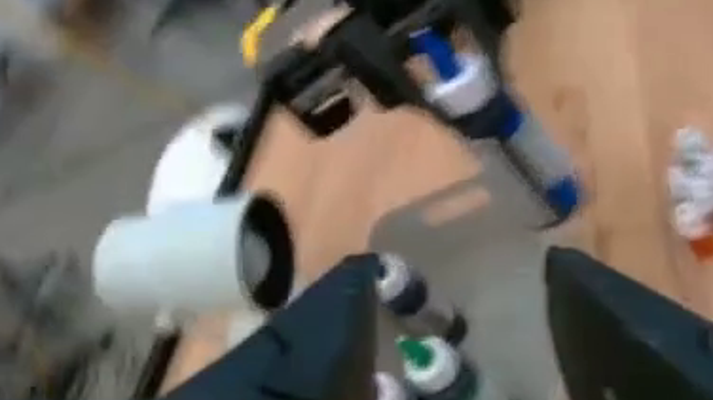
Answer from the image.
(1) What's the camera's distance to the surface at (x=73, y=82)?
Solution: ~5.096 m.
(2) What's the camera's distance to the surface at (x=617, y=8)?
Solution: ~0.583 m.
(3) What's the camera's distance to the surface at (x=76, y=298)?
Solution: ~3.020 m.
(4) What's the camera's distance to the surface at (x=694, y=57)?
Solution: ~0.487 m.
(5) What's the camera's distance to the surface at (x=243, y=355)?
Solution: ~0.071 m.
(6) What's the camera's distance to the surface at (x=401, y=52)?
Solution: ~0.316 m.
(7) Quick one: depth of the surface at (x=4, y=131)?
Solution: ~5.006 m.
